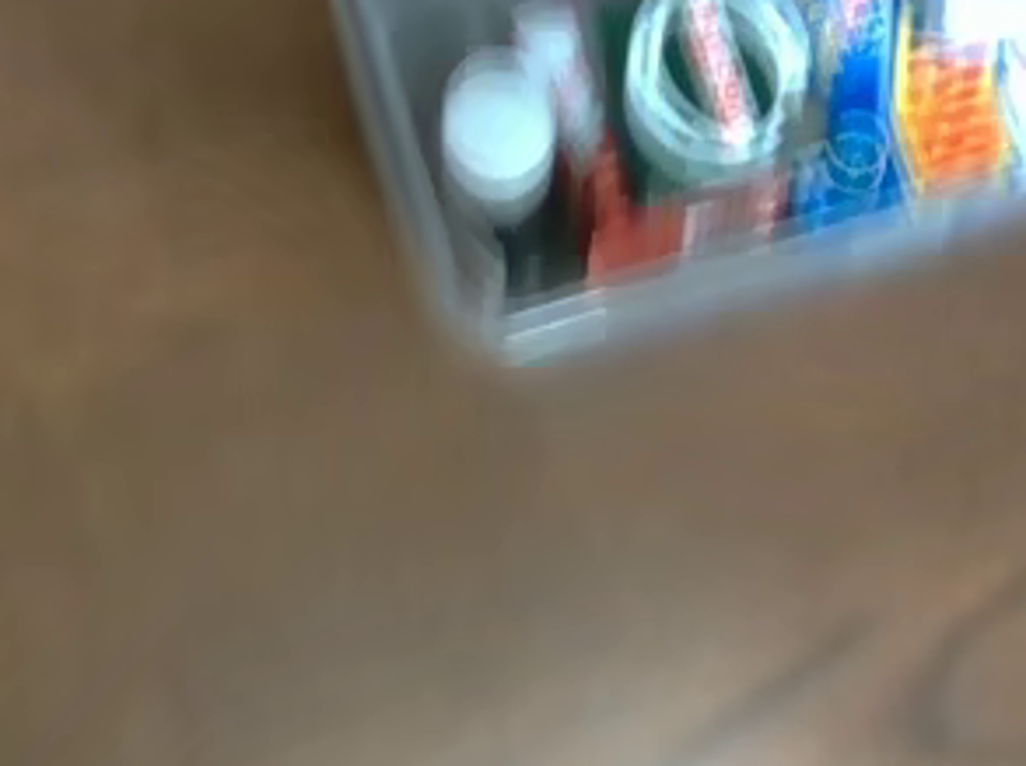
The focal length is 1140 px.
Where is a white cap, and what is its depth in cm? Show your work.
Pixel: (495, 131)
Opposite edges: (498, 50), (498, 222)
Span in the image = 222 - 50 = 172 px
Physical span ≈ 4.5 cm
Depth = focal length · physical span / span in the image = 1140 · 4.5 / 172 = 29.8 cm
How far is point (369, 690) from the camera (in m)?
0.411
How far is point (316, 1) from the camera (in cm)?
42.2
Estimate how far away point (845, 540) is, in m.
0.404
